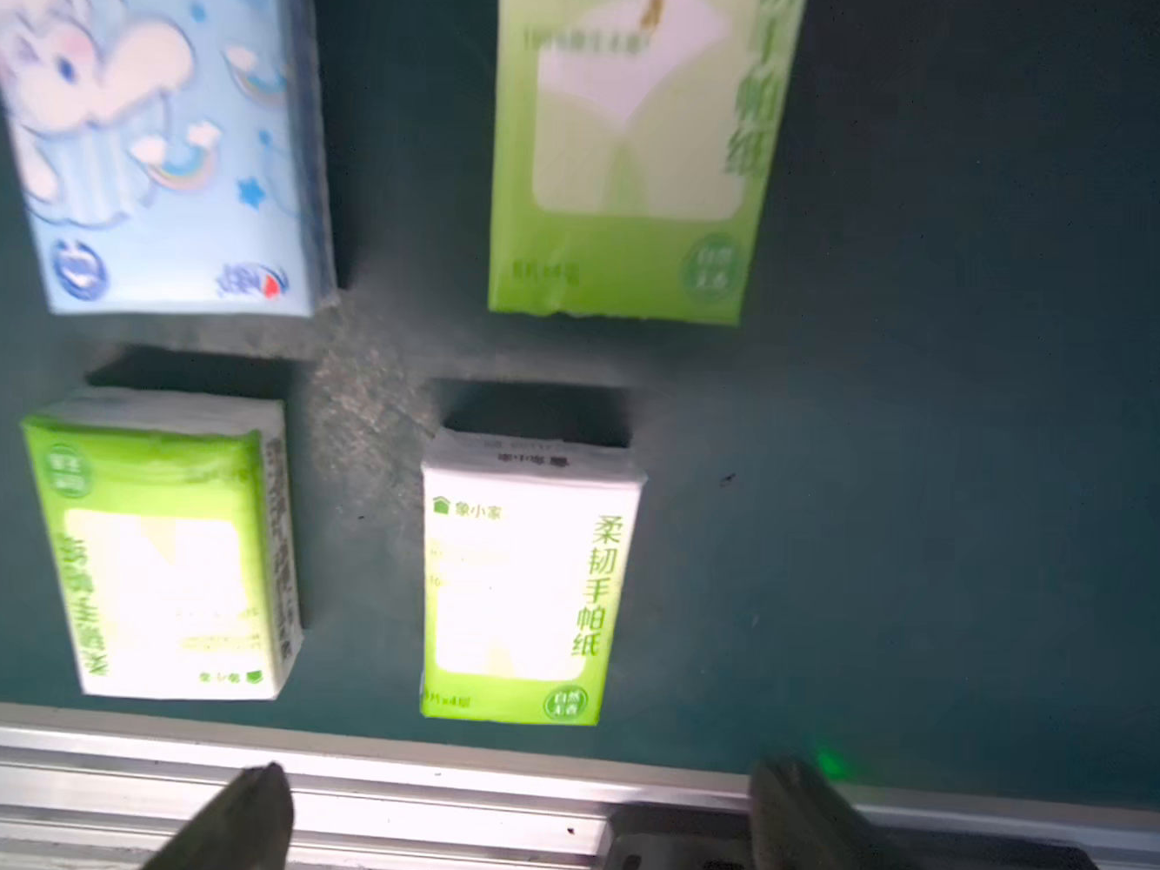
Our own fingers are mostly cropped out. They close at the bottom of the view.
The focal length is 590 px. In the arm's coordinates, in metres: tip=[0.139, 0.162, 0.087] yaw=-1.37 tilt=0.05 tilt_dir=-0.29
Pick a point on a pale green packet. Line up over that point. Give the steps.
Pale green packet: at (530, 508)
Spot straight below the gripper: (508, 592)
Error right in the image ≈ 0.006 m
Error up in the image ≈ 0.022 m
Image right, in the arm's axes = (cos(yaw), sin(yaw)) = (cos(-1.37), sin(-1.37)) = (0.199, -0.980)
Image up, in the arm's axes = (-sin(yaw), cos(yaw)) = (0.980, 0.199)
Move = error right × image right + error up × image up = 0.006 × (0.199, -0.980) + 0.022 × (0.980, 0.199) = (0.023, -0.002) m
Target = tip + move = (0.139, 0.162) + (0.023, -0.002) = (0.162, 0.160) m
Length of the move = √(0.023² + (-0.002)²) = 0.023 m
Lined up to begin with (within 0.02 m)? 0.023 ≥ 0.02, so no
